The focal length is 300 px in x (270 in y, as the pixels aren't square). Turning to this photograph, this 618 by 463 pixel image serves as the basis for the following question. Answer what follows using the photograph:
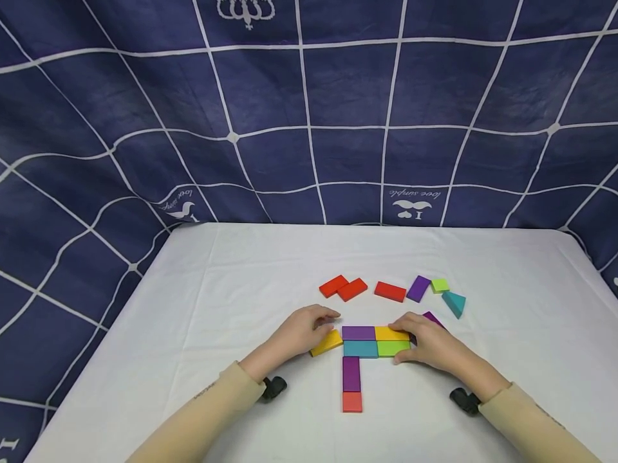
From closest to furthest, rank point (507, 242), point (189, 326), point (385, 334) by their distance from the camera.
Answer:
point (385, 334)
point (189, 326)
point (507, 242)

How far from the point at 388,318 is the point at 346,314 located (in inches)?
3.19

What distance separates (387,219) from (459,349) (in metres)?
0.414

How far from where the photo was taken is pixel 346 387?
48.1 centimetres

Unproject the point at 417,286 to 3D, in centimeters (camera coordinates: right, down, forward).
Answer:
(22.5, 12.8, 60.2)

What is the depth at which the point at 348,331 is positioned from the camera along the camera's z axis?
1.799 ft

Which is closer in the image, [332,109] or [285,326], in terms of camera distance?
[285,326]

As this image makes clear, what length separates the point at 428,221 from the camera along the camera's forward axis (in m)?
0.738

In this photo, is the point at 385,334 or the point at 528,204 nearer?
the point at 385,334

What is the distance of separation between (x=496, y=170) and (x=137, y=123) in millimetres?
722

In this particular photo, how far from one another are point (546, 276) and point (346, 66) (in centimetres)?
61.4

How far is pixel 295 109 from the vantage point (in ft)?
1.855

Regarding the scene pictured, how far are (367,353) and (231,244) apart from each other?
1.404 ft

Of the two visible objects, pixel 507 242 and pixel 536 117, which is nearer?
pixel 536 117

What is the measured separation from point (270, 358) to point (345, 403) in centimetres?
15.6

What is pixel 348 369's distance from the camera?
1.648 feet

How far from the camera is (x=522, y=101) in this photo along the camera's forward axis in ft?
1.504

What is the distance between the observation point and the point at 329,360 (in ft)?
1.694

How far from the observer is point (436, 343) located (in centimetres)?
43.8

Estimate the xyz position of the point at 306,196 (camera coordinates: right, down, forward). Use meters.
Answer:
(-0.006, -0.094, 0.718)

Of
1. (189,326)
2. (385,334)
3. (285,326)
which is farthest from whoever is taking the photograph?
(189,326)

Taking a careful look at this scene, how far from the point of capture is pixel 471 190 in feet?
2.106

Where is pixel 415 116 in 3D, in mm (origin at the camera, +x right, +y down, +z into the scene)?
(197, -238, 536)
